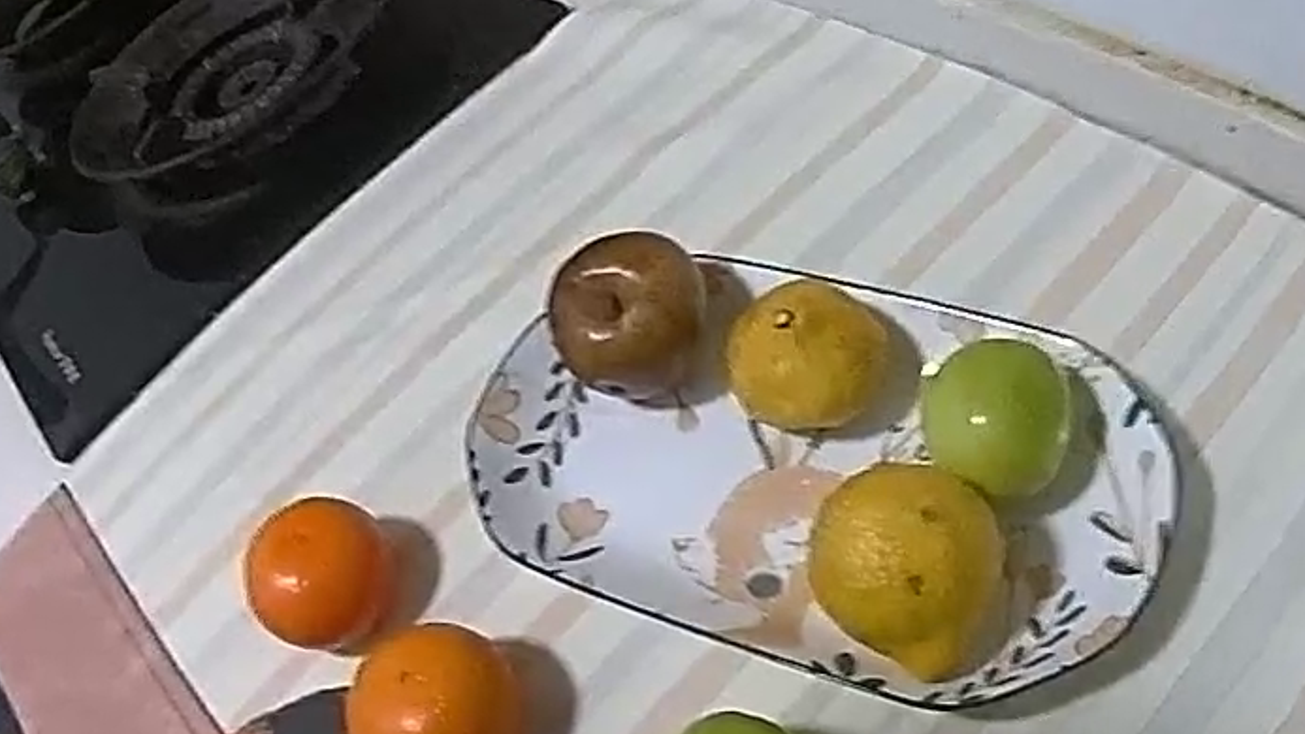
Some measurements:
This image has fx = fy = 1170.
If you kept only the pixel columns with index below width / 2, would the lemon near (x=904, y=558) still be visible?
no
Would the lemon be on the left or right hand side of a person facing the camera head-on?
left
